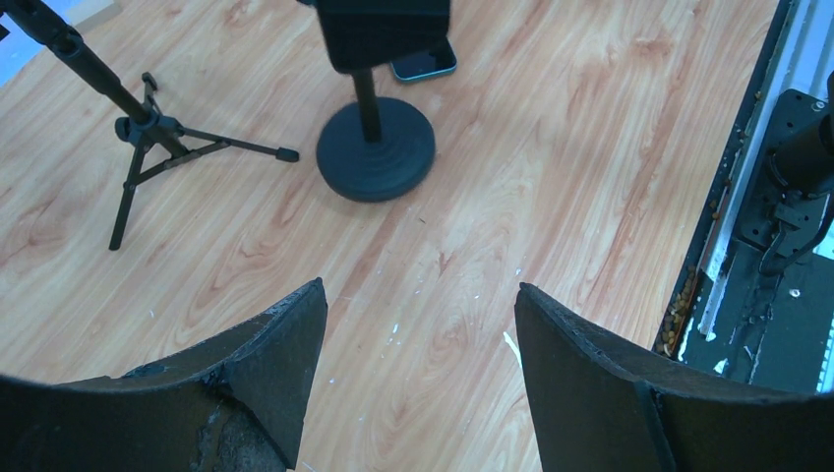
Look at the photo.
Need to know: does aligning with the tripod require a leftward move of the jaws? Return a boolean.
True
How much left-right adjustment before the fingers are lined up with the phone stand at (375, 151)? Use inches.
1.7 to the left
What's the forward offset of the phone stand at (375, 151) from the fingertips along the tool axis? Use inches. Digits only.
8.7
